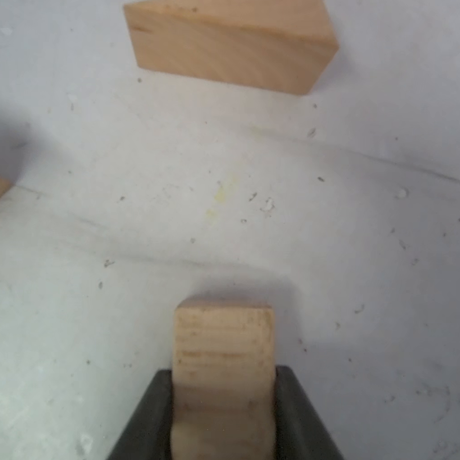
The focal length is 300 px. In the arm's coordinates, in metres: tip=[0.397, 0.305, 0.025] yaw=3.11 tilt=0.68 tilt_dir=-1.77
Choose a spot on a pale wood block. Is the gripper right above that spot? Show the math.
Pale wood block: at (251, 31)
Spot straight below the gripper: (222, 386)
Gap right in the image ≈ 0.005 m
Gap up in the image ≈ 0.100 m
Image right, in the arm's axes = (cos(yaw), sin(yaw)) = (cos(3.11), sin(3.11)) = (-1.000, 0.032)
Image up, in the arm's axes = (-sin(yaw), cos(yaw)) = (-0.032, -1.000)
Move = gap right * image right + gap up * image up = 0.005 * (-1.000, 0.032) + 0.100 * (-0.032, -1.000) = (-0.008, -0.100) m
New position = tip + move = (0.397, 0.305) + (-0.008, -0.100) = (0.389, 0.205) m
Distance to move = sqrt((-0.008)^2 + (-0.100)^2) = 0.100 m
Lined up (within 0.02 m)? 0.100 >= 0.02, so no
